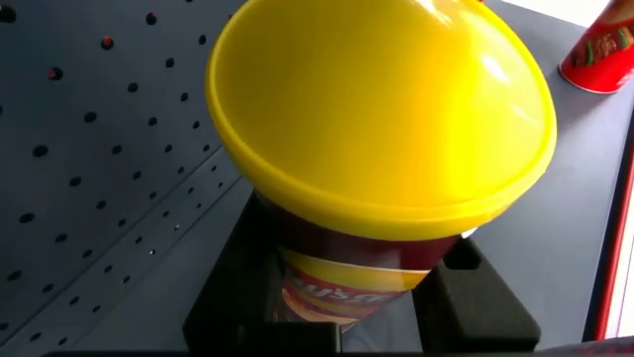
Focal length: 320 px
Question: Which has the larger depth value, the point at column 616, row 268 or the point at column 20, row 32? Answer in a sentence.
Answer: For the point at column 616, row 268 versus the point at column 20, row 32, the deeper object is the point at column 616, row 268.

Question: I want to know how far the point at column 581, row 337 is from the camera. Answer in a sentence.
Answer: Measured from the camera, the point at column 581, row 337 is 21.9 cm away.

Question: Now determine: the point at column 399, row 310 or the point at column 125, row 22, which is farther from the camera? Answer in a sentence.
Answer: Of the point at column 399, row 310 and the point at column 125, row 22, the one sitting further away is the point at column 399, row 310.

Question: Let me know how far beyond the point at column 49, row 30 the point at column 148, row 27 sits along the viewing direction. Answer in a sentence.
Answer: Along the optical axis, the point at column 148, row 27 is offset behind the point at column 49, row 30 by 3.5 cm.

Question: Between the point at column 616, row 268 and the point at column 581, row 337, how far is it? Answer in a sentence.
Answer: The point at column 581, row 337 and the point at column 616, row 268 sit about 7.1 cm from each other.

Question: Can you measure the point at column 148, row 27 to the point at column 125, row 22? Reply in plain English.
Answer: Straight-line distance, the point at column 148, row 27 to the point at column 125, row 22: 1.2 cm.

